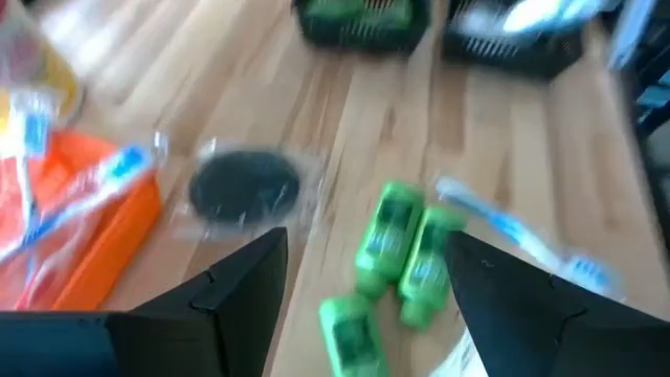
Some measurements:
**Question:** Are my fingertips within 10 inches of the green Pert bottle @ [387, 239]? Reply YES or NO.
**Answer:** YES

